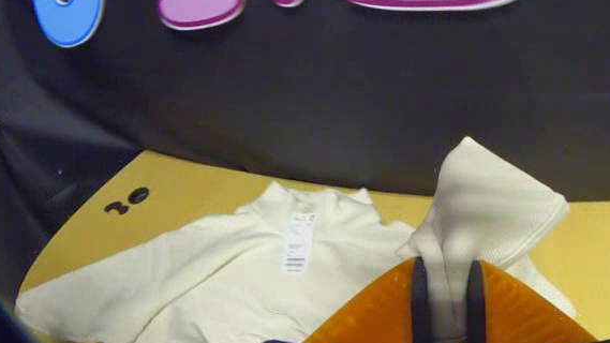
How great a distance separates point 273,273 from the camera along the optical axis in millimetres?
433

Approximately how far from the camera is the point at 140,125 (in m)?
0.611

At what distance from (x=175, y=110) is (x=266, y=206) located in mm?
214

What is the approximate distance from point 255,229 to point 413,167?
9.90 inches

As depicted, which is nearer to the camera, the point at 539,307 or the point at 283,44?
the point at 539,307

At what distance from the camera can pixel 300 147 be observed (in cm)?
46.4

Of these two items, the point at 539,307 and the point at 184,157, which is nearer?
the point at 539,307

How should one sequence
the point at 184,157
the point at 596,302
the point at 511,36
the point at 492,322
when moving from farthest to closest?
the point at 184,157
the point at 596,302
the point at 511,36
the point at 492,322

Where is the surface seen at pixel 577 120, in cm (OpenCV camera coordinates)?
(27.9, -5.2, 27.0)

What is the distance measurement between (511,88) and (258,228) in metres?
0.397

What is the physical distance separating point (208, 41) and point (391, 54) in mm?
207

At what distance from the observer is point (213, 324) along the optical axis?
0.381 m

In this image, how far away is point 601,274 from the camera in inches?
11.17

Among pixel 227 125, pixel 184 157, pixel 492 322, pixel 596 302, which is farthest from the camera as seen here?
pixel 184 157

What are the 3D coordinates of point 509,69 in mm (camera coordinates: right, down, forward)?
(183, -104, 258)

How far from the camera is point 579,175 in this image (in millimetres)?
331

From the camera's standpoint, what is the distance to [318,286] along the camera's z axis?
15.86 inches

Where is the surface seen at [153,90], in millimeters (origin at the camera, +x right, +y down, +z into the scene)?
(-240, -119, 476)

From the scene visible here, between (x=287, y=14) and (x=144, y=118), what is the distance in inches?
15.83

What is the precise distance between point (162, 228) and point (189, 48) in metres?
0.339

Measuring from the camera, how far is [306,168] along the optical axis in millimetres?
510

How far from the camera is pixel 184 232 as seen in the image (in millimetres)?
526

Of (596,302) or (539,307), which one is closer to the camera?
(539,307)
